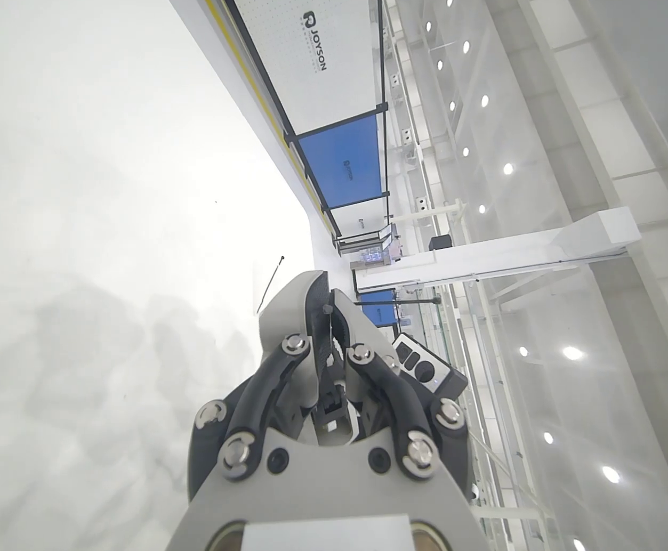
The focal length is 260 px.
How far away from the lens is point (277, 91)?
1.910m

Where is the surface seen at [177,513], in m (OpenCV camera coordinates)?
(-0.133, 0.200, 0.182)

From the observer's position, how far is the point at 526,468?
3671mm

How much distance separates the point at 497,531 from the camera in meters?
3.661

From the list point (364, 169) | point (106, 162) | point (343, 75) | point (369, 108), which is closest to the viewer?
point (106, 162)

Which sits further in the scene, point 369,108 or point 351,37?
point 369,108

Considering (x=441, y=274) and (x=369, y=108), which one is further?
(x=441, y=274)

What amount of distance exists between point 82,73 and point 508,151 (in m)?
4.844

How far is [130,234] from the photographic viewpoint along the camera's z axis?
0.201 metres

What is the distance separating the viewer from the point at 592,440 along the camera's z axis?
8.610 ft

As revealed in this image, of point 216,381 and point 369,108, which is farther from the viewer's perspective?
point 369,108

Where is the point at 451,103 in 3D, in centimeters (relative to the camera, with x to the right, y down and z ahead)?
(230.4, -336.7, 493.0)

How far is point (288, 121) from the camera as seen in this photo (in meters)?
2.149

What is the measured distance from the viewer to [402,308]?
532.2 centimetres

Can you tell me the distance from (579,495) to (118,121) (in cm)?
503.4

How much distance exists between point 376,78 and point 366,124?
396mm

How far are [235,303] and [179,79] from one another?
27.9 cm

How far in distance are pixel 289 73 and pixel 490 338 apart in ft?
16.756

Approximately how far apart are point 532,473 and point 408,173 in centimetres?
573.1

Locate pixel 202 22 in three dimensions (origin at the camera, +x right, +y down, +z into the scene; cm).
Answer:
(-70.3, -134.4, 130.2)

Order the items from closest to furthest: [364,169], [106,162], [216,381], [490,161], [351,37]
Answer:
1. [106,162]
2. [216,381]
3. [351,37]
4. [364,169]
5. [490,161]

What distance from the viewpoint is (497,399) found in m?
4.314

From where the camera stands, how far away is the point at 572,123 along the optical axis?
2783 mm
